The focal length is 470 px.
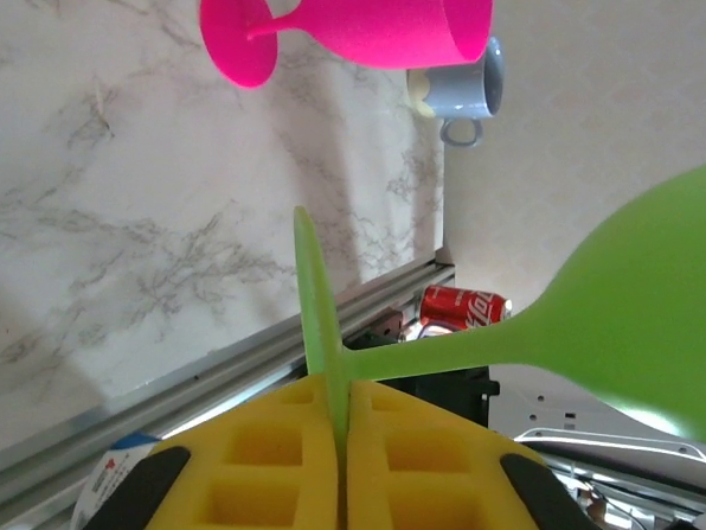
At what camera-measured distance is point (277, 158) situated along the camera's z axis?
0.371 meters

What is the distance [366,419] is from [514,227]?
681 millimetres

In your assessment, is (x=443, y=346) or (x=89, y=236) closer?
(x=443, y=346)

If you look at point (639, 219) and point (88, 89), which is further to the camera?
point (88, 89)

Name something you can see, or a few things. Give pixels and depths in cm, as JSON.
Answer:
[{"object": "red soda can", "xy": [462, 308], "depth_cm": 60.9}]

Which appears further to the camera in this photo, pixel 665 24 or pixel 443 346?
pixel 665 24

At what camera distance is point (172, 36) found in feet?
0.910

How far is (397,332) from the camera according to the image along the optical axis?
1.902 ft

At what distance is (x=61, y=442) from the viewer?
0.255 meters

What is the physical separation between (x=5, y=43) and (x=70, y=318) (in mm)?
135

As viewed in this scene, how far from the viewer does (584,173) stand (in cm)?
64.2

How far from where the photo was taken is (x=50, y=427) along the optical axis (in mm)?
239

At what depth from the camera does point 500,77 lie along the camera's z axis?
22.25 inches

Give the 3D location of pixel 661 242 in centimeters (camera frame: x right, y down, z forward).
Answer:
(6.1, -0.4, 9.3)

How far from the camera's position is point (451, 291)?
2.077 feet

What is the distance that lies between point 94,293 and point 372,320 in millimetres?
336

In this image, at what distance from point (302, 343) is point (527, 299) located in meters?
0.422

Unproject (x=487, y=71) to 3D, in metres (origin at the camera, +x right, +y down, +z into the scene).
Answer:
(0.161, -0.232, 0.555)
